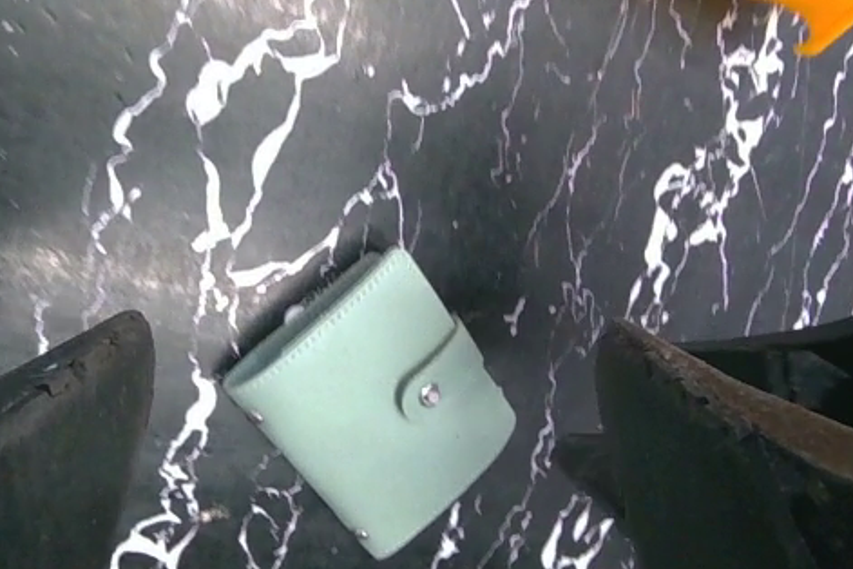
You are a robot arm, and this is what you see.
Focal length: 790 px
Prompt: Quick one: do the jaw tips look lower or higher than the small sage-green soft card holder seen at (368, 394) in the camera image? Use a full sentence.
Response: In the camera image, the jaw tips appear higher than the small sage-green soft card holder seen at (368, 394).

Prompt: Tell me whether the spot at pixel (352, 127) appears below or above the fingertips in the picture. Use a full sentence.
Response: The spot at pixel (352, 127) appears above the fingertips in the picture.

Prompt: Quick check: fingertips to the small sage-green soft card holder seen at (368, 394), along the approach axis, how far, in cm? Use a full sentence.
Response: Ignoring sideways offset, the small sage-green soft card holder seen at (368, 394) is ahead of the fingertips along the gripper's axis by 5.4 cm.

